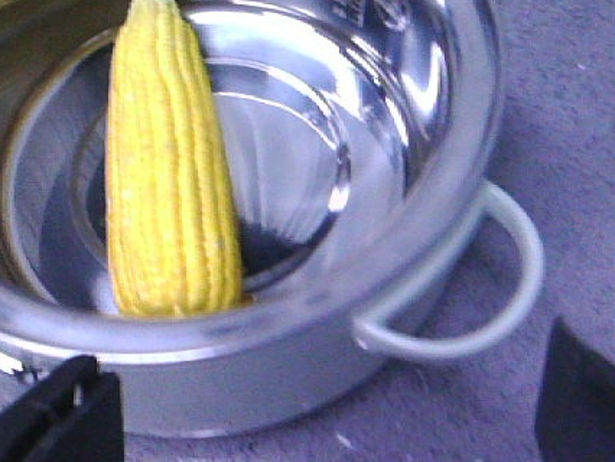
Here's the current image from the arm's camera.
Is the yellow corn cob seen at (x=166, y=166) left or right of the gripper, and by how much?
Left by 2.5 in

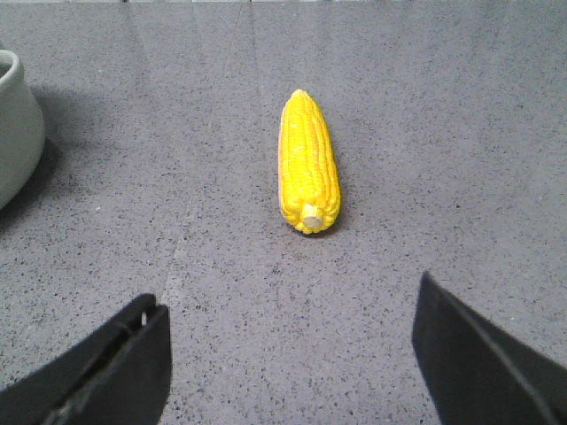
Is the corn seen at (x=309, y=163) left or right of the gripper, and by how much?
Right by 0.7 in

